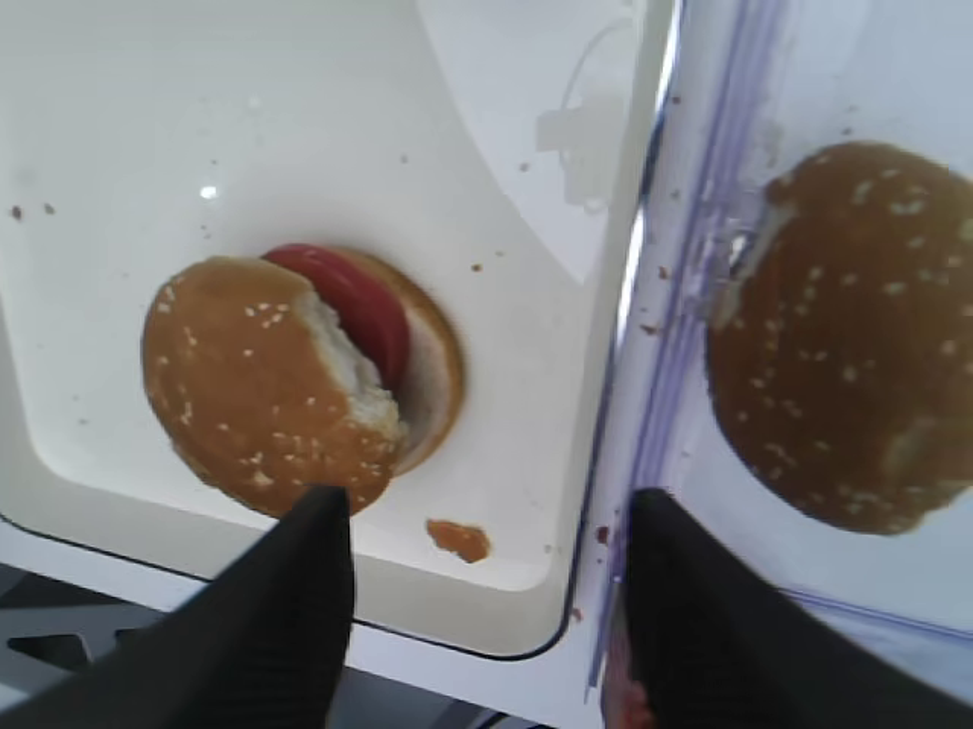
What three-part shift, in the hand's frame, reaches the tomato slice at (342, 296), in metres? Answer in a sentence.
The hand-frame displacement from the fingertips to the tomato slice at (342, 296) is 0.044 meters to the left, 0.005 meters up and 0.113 meters forward.

